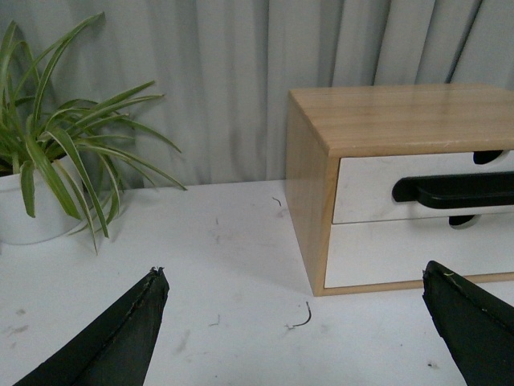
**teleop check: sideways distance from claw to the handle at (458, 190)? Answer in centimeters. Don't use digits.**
Right by nineteen centimetres

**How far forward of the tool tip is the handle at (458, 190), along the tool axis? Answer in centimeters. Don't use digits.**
Twenty centimetres

